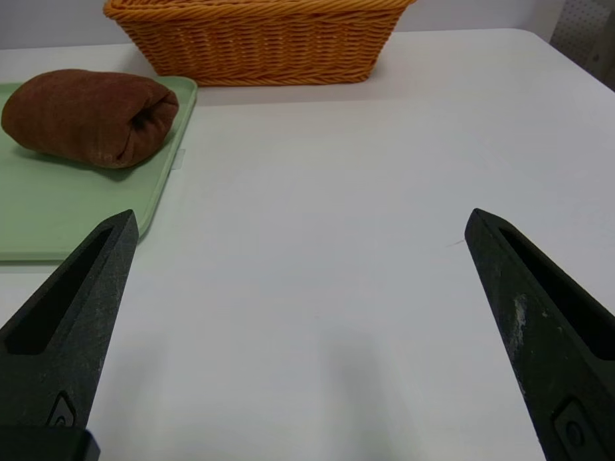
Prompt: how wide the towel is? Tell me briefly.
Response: Measured across, the towel comes to 7.0 cm.

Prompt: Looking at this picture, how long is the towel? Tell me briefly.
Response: The real-world length of the towel comes to approximately 12.8 cm.

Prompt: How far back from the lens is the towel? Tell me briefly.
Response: In this image, the depth of the towel is roughly 30.6 cm.

